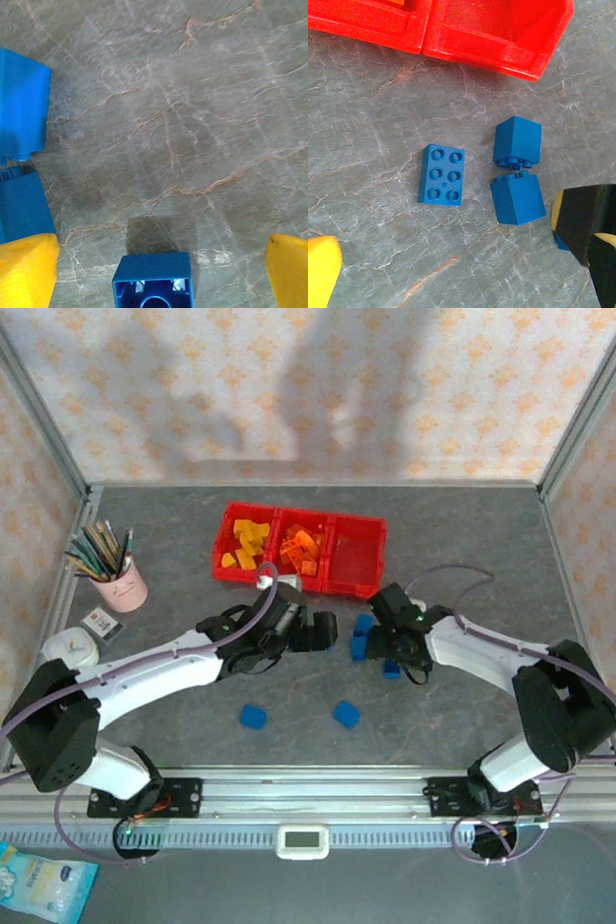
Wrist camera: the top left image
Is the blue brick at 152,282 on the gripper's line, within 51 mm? Yes.
